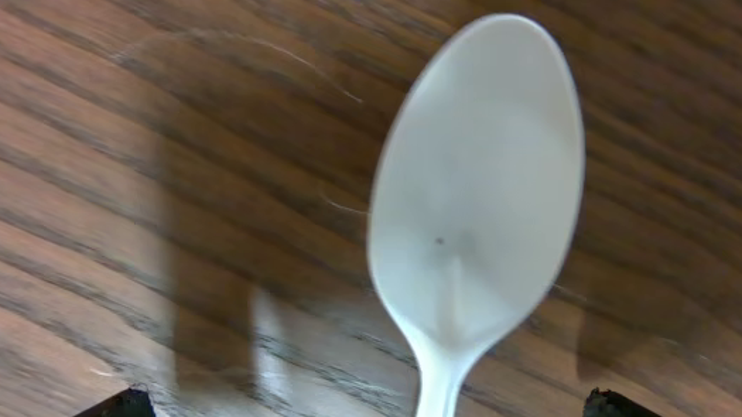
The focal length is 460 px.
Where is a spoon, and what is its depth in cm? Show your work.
Position in the image: (478, 188)
Endpoints: (367, 243), (553, 280)
Apparent size = √((553 - 367)² + (280 - 243)²) = 190 px
Physical size ≈ 4.0 cm
Distance from the camera = focal length × physical size / apparent size = 460 × 4.0 / 190 = 9.7 cm
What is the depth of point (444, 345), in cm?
10.0
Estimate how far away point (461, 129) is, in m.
0.089
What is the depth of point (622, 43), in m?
0.088
